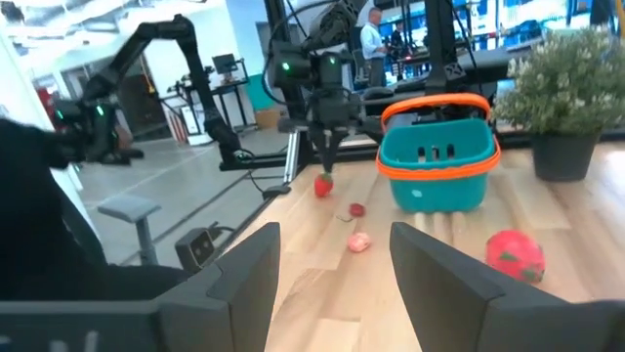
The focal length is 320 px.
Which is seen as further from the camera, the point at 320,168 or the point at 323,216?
the point at 320,168

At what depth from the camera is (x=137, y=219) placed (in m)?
0.887

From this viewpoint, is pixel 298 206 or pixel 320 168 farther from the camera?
pixel 320 168

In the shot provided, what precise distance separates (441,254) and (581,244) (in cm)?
39.5

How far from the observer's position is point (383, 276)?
0.372 m

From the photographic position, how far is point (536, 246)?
0.310 m

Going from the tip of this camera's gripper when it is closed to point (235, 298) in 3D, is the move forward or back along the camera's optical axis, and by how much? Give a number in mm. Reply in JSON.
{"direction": "back", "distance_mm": 50}

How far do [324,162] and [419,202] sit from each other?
0.608 ft

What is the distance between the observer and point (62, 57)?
4291mm

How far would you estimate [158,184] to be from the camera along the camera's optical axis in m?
3.676

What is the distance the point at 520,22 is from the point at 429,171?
174.76 inches

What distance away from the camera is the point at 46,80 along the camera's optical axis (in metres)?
4.269

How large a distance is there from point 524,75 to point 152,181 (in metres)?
4.067

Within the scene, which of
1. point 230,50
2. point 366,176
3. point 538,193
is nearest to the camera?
point 538,193

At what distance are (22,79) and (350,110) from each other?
132.80 inches

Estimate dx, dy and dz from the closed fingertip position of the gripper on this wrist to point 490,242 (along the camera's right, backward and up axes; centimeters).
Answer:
(18.3, -22.7, -5.0)

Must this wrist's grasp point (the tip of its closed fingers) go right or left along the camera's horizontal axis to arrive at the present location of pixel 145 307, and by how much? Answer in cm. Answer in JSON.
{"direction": "left", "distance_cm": 2.8}

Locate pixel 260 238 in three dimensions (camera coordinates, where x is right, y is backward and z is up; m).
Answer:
(-0.014, -0.089, -0.017)

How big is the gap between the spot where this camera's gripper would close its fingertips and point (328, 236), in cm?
38.1

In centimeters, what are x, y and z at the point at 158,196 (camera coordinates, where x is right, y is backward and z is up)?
(-158.7, -330.0, -18.7)

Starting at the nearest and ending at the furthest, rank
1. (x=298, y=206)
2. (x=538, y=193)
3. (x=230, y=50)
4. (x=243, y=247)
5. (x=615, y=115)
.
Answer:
(x=243, y=247) < (x=615, y=115) < (x=538, y=193) < (x=298, y=206) < (x=230, y=50)

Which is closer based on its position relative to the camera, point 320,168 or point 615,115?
point 615,115

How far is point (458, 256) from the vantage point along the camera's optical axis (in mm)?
78

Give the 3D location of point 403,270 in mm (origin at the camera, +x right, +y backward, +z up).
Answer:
(28, -94, -28)

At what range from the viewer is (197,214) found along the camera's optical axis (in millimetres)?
2726

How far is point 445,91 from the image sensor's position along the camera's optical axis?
0.630m

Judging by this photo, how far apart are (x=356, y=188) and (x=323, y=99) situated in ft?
0.648
